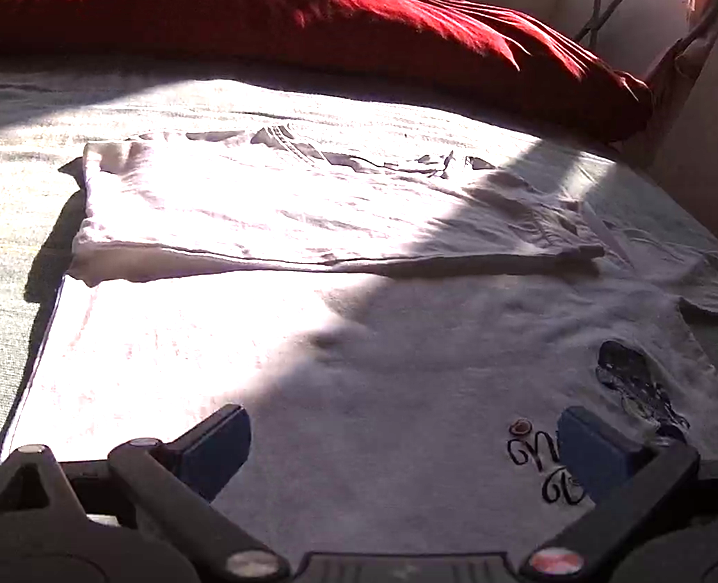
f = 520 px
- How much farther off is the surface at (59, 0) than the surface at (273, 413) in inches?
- About 11.1 inches further away.
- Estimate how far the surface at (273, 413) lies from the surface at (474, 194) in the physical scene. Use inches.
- I'd say 12.0 inches.
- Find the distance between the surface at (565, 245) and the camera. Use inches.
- Depth: 16.1 inches.
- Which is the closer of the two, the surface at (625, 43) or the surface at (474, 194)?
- Closer: the surface at (474, 194)
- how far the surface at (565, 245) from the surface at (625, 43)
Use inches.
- Straight line: 87.8 inches.
